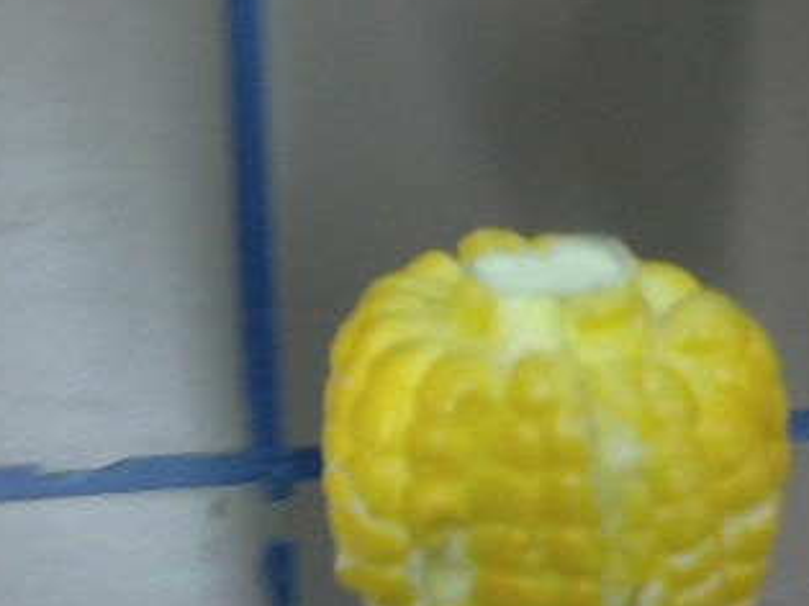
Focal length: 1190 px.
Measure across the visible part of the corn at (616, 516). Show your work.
Actual size ≈ 4.5 cm
Edges: (330, 516), (779, 516)
Size in pixels = 779 - 330 = 449 px
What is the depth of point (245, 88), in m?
0.315
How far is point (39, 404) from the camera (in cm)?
32.6
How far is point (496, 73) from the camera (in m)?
0.320
